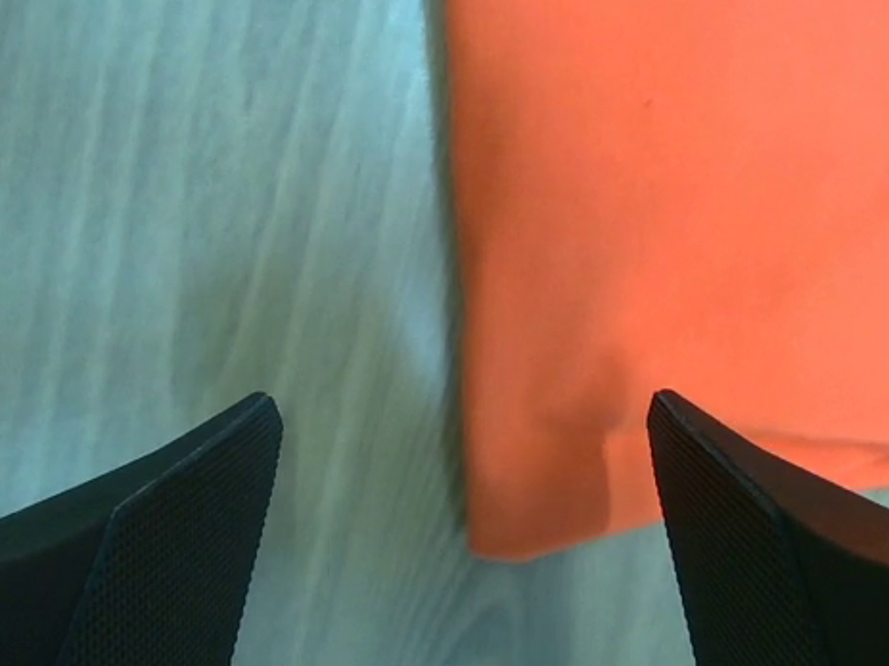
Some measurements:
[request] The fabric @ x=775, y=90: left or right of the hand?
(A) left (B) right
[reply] B
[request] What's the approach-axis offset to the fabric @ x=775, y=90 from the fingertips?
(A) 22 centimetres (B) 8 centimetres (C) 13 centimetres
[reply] B
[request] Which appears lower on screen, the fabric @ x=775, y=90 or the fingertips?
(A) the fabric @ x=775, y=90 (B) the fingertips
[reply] B
